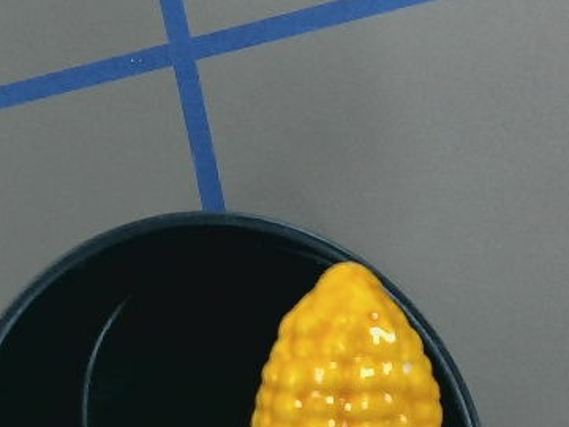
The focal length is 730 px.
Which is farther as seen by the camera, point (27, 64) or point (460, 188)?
point (27, 64)

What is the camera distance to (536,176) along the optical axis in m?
0.303

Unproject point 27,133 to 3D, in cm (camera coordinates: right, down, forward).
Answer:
(-11.6, -3.6, 33.1)

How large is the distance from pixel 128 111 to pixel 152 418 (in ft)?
0.443

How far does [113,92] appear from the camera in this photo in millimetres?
326

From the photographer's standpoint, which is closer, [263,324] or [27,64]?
[263,324]

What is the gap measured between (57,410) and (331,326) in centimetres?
19.7

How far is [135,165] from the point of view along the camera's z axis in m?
0.324

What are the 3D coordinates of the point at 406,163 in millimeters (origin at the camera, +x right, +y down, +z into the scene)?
(52, -21, 310)

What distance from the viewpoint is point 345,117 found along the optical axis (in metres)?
0.313

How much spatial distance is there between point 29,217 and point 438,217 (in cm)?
18.2

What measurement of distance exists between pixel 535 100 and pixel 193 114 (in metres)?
0.144

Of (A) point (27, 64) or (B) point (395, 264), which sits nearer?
(B) point (395, 264)

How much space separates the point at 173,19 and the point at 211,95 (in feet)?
0.124

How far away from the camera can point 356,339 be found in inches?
5.43

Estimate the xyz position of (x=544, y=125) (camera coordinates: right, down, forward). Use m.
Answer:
(0.107, -0.036, 0.303)

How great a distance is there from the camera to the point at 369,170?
31.1 cm

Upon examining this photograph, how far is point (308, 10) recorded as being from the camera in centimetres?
31.6

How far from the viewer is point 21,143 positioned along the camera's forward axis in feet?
1.086

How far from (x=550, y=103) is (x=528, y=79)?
0.013 meters

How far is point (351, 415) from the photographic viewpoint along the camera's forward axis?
133 mm
